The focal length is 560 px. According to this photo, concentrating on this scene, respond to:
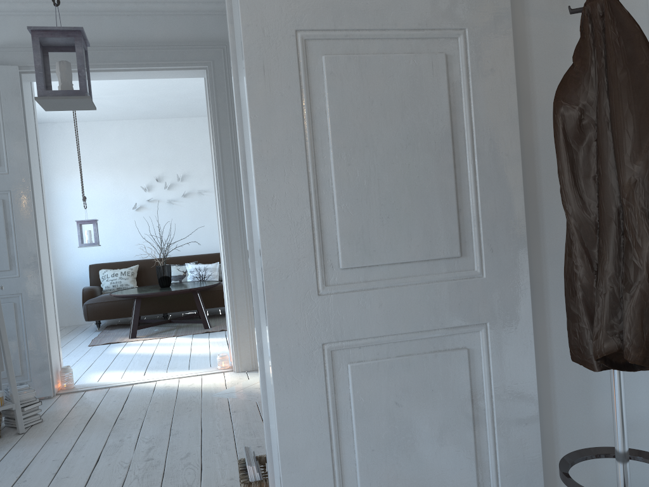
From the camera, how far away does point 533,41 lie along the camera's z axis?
4.89 ft

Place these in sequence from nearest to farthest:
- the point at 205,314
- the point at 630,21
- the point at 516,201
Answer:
the point at 630,21, the point at 516,201, the point at 205,314

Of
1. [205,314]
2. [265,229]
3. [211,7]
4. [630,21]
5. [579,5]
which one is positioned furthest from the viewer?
[205,314]

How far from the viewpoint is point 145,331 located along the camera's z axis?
6.73 meters

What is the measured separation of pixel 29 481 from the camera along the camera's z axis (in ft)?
8.45

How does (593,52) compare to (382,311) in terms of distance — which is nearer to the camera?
(593,52)

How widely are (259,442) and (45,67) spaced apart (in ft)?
6.61

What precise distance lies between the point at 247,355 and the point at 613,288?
11.6ft

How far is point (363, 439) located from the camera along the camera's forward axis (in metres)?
1.33

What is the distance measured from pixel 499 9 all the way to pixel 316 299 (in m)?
0.84

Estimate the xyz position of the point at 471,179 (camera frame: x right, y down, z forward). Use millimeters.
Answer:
(360, -181, 1374)

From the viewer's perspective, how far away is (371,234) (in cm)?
132

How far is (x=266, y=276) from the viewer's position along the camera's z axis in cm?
127

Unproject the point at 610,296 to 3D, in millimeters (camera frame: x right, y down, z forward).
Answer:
(537, 80, 1058)

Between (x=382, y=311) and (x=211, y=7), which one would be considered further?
(x=211, y=7)

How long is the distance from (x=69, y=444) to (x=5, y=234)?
65.6 inches

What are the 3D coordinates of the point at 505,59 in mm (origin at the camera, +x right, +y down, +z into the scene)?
(445, -478, 1382)

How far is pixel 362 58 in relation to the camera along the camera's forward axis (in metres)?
1.31

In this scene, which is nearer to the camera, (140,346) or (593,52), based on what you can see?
(593,52)

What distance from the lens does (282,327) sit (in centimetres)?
128

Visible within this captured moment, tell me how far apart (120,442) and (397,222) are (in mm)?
2334

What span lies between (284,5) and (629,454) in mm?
1228

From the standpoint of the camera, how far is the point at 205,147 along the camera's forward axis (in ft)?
26.7
